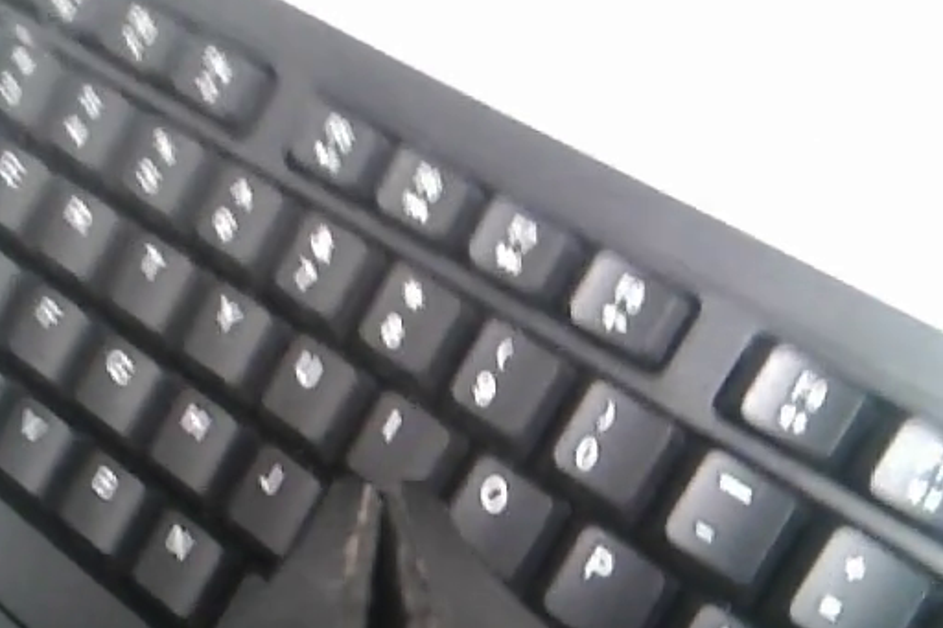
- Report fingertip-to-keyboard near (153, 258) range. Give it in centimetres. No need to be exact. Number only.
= 8
